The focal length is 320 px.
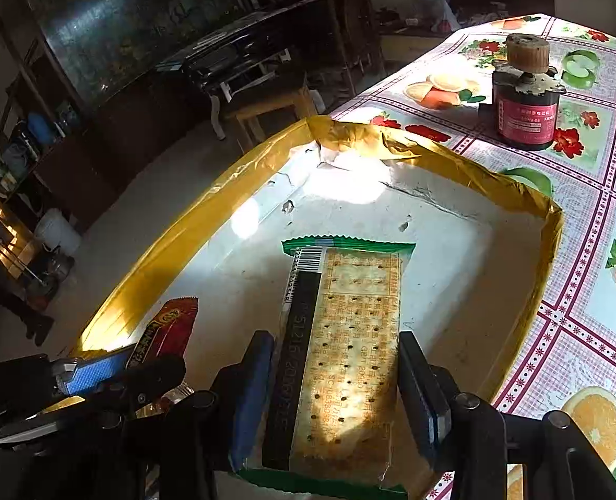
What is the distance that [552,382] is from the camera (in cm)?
11.1

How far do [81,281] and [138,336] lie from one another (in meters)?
2.17

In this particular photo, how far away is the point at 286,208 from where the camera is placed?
237mm

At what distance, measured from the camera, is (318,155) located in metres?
0.24

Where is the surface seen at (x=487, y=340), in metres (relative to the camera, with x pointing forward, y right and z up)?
(0.136, 0.088, -0.045)

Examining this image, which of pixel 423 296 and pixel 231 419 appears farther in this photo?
pixel 423 296

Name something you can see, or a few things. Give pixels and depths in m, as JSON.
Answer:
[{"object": "green-edged cracker pack", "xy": [342, 354], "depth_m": 0.109}, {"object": "dark jar", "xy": [524, 103], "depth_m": 0.180}]

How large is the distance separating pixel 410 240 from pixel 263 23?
5.390ft

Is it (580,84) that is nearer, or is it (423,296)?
(423,296)

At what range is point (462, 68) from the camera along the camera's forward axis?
0.31 meters

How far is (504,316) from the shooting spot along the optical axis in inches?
5.47

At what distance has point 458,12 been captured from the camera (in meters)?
1.57

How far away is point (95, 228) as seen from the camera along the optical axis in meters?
2.18

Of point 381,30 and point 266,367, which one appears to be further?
point 381,30

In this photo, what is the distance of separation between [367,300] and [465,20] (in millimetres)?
2279

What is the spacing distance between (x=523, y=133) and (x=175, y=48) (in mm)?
3055

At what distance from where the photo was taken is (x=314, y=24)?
4.712ft

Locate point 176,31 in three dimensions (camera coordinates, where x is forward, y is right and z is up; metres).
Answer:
(2.228, -1.229, 1.965)
